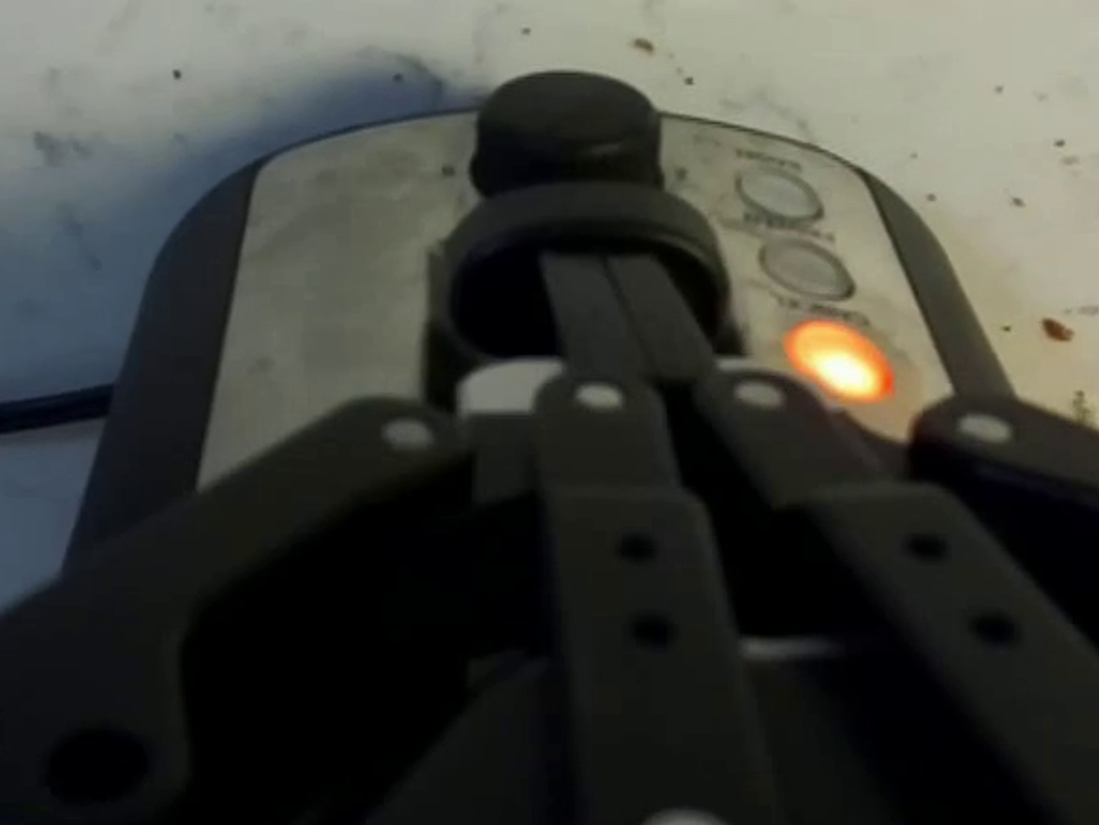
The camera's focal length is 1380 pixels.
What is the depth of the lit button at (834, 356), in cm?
17.7
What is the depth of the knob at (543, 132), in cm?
20.5
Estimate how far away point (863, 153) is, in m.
0.258
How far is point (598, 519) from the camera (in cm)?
10.2
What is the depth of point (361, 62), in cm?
25.5
